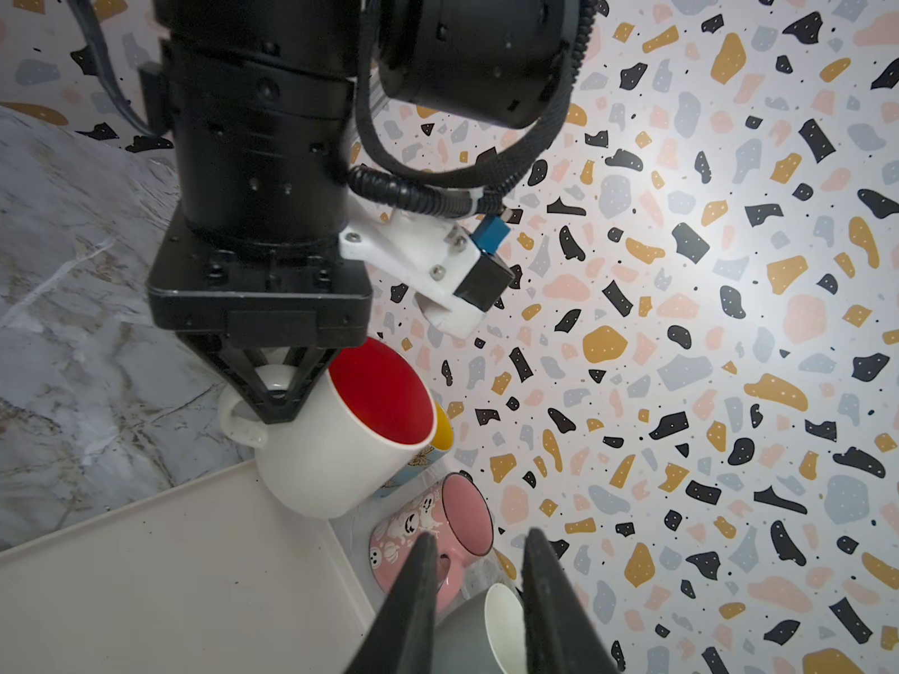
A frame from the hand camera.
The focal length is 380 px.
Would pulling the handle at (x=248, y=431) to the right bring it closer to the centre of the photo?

Yes.

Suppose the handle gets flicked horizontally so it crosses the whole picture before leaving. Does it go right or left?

Right.

